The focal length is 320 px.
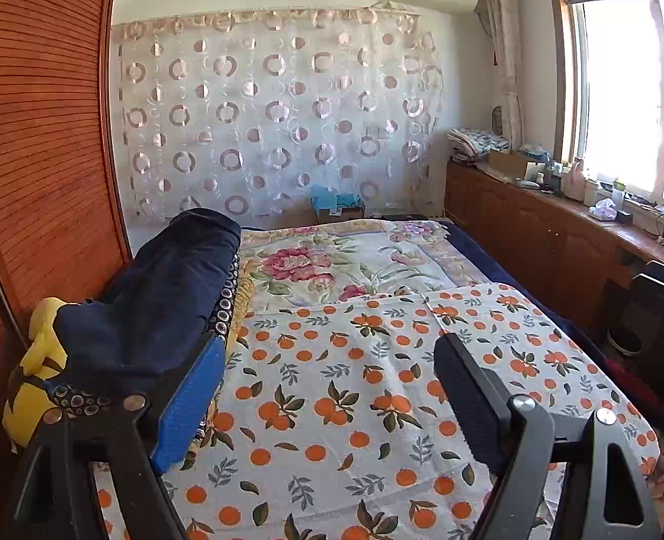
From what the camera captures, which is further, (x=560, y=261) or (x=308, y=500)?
(x=560, y=261)

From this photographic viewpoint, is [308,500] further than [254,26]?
No

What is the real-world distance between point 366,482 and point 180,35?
229.6 centimetres

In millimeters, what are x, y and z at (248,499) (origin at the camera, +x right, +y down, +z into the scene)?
(-78, 219, 238)

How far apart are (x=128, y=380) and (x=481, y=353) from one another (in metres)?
0.448

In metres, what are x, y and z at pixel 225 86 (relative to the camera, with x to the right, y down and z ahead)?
(-0.679, -1.159, 1.694)

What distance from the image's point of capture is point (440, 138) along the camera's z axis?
212.5cm

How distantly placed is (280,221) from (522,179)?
5.360ft

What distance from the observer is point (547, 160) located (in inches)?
63.89

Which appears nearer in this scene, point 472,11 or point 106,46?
point 106,46

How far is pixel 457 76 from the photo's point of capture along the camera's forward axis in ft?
6.340

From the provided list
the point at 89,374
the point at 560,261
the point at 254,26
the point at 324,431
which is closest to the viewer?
the point at 89,374

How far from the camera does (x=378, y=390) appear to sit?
37.0 cm

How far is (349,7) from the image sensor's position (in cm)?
158.8

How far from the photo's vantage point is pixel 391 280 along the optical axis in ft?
3.690

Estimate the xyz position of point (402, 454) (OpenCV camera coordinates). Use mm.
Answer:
(74, 194, 289)

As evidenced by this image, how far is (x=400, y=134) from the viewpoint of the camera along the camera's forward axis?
206.0cm

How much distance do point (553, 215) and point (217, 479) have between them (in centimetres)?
172.9

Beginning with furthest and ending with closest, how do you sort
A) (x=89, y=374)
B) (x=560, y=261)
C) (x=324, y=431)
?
(x=560, y=261), (x=324, y=431), (x=89, y=374)

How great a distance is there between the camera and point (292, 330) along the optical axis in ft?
1.546

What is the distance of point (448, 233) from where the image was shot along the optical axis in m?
1.529

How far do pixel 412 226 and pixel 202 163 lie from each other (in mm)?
1387

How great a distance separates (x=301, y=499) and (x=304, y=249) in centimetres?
114.0
